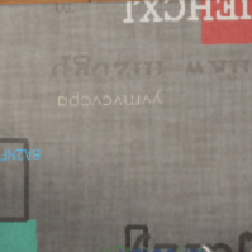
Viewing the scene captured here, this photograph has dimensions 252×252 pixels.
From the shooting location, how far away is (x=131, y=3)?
1.421 ft

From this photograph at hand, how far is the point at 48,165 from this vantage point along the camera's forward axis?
452 millimetres

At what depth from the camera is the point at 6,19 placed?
0.454 m

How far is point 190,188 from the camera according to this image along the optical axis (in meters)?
0.430
